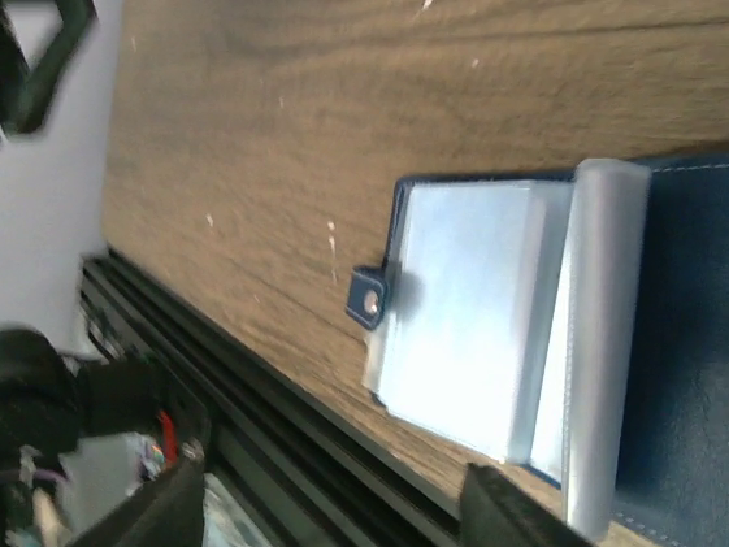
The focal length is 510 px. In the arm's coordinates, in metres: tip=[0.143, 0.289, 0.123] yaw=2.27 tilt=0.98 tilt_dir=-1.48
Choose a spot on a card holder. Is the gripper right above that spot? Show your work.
Card holder: pixel (678, 496)
Going straight down, the gripper lands at: (547, 442)
Offset right in the picture: about 0.027 m
Offset up in the picture: about -0.012 m
Picture right, in the arm's axes = (cos(yaw), sin(yaw)) = (cos(2.27), sin(2.27)) = (-0.644, 0.765)
Picture up, in the arm's axes = (-sin(yaw), cos(yaw)) = (-0.765, -0.644)
Move = offset right * picture right + offset up * picture up = 0.027 * (-0.644, 0.765) + (-0.012) * (-0.765, -0.644) = (-0.008, 0.028) m
Target = tip + move = (0.143, 0.289) + (-0.008, 0.028) = (0.135, 0.317) m
Distance to move = sqrt((-0.008)^2 + 0.028^2) = 0.029 m
Lined up (within 0.02 m)? 0.029 >= 0.02, so no
